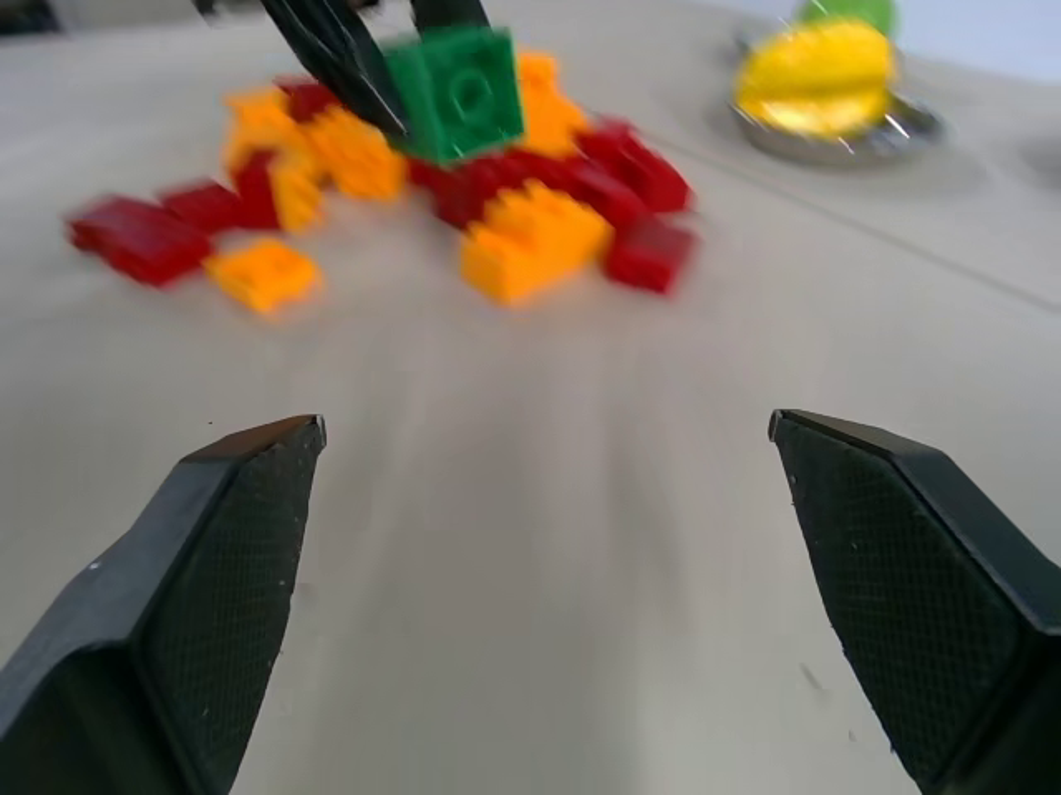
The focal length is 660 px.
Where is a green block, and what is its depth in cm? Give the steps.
Location: (455, 75)
Edge pixels: (406, 101), (517, 86)
Span in pixels = √((517 − 406)² + (101 − 86)²) = 112 px
True span ≈ 3.5 cm
Distance = focal length × true span / span in pixels = 660 × 3.5 / 112 = 20.6 cm
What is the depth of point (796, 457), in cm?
9.7
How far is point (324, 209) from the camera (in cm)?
32.9
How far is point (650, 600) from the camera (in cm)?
16.9
